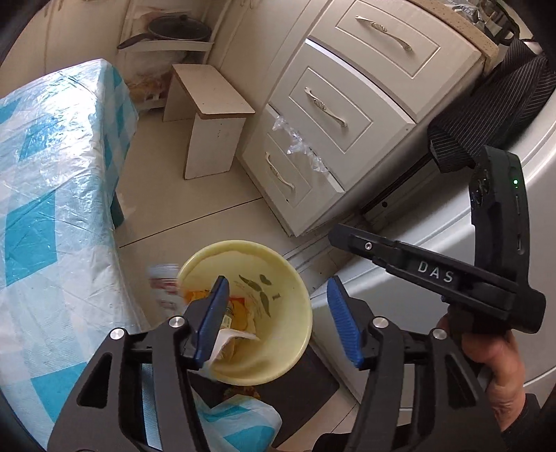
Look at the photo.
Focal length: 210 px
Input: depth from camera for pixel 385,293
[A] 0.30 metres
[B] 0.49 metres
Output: [A] 0.30 metres
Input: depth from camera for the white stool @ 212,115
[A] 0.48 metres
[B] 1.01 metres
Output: [A] 0.48 metres
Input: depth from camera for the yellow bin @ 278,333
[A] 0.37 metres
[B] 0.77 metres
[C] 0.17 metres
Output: [A] 0.37 metres
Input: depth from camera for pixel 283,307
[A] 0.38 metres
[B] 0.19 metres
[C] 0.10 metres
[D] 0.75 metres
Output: [A] 0.38 metres
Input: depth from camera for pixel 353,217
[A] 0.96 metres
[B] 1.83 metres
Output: [A] 0.96 metres
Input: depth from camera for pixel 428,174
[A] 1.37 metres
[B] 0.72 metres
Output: [B] 0.72 metres
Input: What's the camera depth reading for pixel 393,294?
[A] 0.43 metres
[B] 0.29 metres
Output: [B] 0.29 metres
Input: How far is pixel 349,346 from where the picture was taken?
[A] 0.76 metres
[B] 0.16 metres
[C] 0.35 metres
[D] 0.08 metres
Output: [D] 0.08 metres
